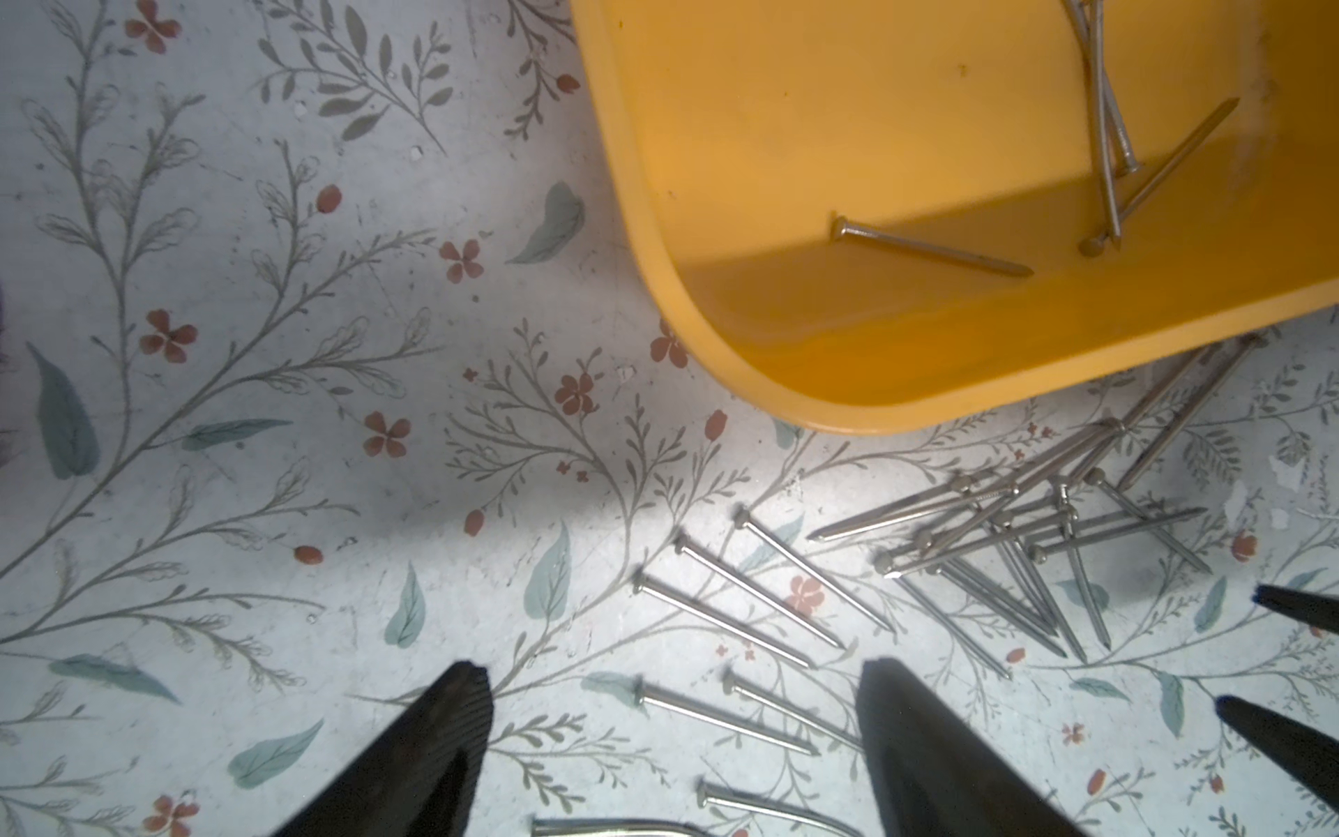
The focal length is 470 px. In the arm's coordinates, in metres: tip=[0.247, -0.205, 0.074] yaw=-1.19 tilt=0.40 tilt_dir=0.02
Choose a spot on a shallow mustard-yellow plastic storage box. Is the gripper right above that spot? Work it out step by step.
Shallow mustard-yellow plastic storage box: at (904, 114)
Spot straight below the gripper: (641, 561)
Offset right in the picture ≈ 0.084 m
Offset up in the picture ≈ 0.134 m
Picture right, in the arm's axes = (cos(yaw), sin(yaw)) = (cos(-1.19), sin(-1.19)) = (0.372, -0.928)
Picture up, in the arm's axes = (-sin(yaw), cos(yaw)) = (0.928, 0.372)
Move = offset right * picture right + offset up * picture up = 0.084 * (0.372, -0.928) + 0.134 * (0.928, 0.372) = (0.156, -0.028) m
Target = tip + move = (0.247, -0.205) + (0.156, -0.028) = (0.403, -0.233) m
Distance to move = sqrt(0.156^2 + (-0.028)^2) = 0.158 m
Lined up (within 0.02 m)? 0.158 >= 0.02, so no
